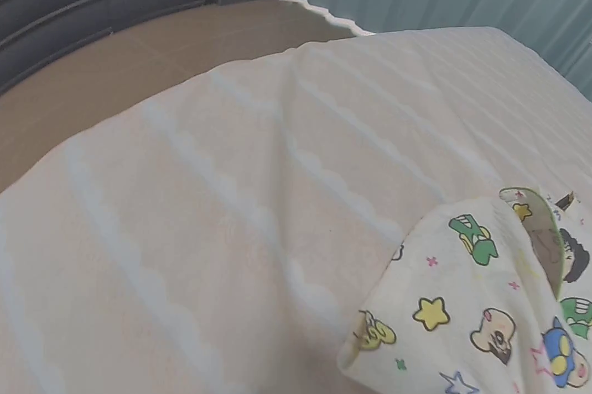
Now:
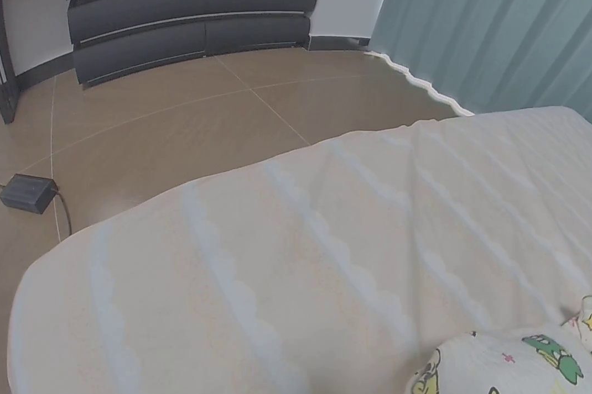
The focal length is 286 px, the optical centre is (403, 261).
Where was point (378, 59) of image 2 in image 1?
[295, 4]
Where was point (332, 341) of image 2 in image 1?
[189, 243]
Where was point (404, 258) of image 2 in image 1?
[271, 159]
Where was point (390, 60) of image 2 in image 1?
[308, 3]
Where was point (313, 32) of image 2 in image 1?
out of view
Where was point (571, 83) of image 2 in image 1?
[499, 4]
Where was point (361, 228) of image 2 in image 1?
[227, 138]
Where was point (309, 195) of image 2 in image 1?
[177, 120]
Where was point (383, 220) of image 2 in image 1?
[252, 128]
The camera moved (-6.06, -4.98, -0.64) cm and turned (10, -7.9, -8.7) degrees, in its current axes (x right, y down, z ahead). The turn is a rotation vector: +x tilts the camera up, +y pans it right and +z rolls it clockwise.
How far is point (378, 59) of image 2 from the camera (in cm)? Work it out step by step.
In image 1: (295, 4)
Lens distortion: too large to triangulate
Depth ≈ 168.0 cm
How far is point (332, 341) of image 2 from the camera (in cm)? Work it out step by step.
In image 1: (189, 243)
Lens distortion: too large to triangulate
Depth ≈ 16.7 cm
